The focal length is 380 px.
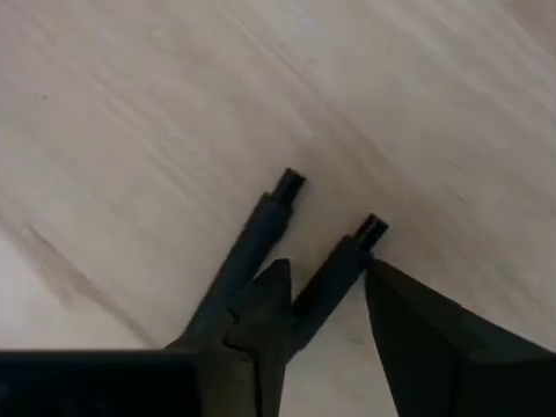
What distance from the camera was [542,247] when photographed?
0.10 meters

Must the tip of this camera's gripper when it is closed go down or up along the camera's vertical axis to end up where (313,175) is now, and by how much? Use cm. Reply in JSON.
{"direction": "up", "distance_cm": 2.8}

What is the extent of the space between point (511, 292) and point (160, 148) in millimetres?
109

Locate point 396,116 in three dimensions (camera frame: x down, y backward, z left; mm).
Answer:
(-24, -98, -32)

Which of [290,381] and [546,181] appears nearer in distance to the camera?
[546,181]

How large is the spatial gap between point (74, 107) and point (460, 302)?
12.7 cm

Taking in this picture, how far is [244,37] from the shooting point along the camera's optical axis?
10.1cm

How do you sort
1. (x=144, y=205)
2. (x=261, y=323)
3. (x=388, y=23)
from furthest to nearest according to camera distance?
(x=144, y=205), (x=388, y=23), (x=261, y=323)

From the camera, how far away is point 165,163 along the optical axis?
0.366ft

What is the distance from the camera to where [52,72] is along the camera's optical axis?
0.11m

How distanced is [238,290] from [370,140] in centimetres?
5.7

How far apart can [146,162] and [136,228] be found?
0.02 metres

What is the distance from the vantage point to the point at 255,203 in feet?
0.36

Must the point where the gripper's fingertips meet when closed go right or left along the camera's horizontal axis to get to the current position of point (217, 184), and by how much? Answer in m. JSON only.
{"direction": "left", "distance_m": 0.032}

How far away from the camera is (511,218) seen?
0.10 metres

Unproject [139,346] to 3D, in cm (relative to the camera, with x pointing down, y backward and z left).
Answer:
(4.6, -12.6, 4.6)

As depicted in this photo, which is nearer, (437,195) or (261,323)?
(261,323)

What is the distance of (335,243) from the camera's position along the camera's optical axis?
0.11 m

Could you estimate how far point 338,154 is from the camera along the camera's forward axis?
103 mm

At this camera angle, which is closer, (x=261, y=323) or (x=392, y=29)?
(x=261, y=323)

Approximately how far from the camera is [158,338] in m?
0.12

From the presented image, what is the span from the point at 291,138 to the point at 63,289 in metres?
0.09

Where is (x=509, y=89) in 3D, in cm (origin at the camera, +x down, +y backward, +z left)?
(-3.0, -9.2, -5.9)

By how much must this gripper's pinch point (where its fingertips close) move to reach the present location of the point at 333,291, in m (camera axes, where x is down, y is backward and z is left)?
(0.005, 0.002, -0.001)

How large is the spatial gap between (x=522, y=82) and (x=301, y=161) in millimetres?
60

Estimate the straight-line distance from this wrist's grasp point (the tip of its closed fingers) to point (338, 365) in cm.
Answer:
3.1

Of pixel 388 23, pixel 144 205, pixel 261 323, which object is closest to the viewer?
pixel 261 323
